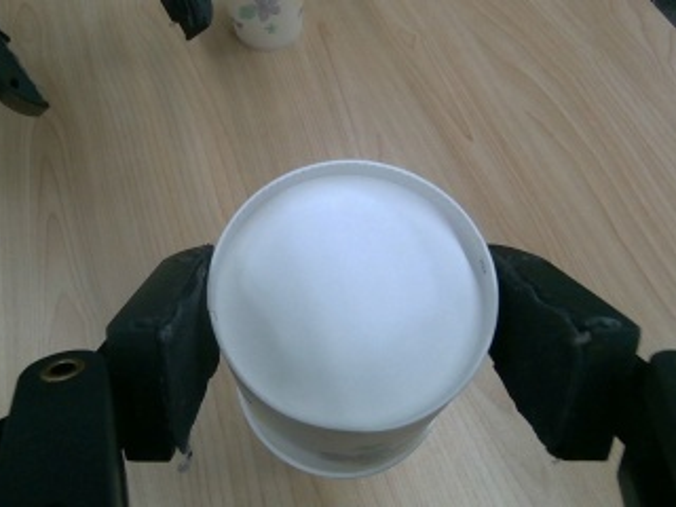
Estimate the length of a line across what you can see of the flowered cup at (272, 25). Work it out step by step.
Actual size ≈ 5.0 cm
Endpoints: (233, 25), (301, 25)
Size in the image = 301 - 233 = 68 px
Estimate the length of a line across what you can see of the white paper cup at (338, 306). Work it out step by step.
Actual size ≈ 5.1 cm
Endpoints: (231, 222), (454, 397)
Size in the image = √((454 - 231)² + (397 - 222)²) = 283 px
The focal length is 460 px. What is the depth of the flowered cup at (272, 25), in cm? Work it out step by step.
Distance = focal length · actual size / size in the image = 460 · 5.0 / 68 = 33.8 cm
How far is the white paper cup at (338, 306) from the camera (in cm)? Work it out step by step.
Distance = focal length · actual size / size in the image = 460 · 5.1 / 283 = 8.3 cm
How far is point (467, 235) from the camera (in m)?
0.089
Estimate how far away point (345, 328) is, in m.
0.082
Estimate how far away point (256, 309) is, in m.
0.084
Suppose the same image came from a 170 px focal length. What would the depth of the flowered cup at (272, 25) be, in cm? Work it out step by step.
Distance = focal length · actual size / size in the image = 170 · 5.0 / 68 = 12.5 cm
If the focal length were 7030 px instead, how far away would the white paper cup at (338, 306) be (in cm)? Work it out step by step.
Distance = focal length · actual size / size in the image = 7030 · 5.1 / 283 = 126.7 cm
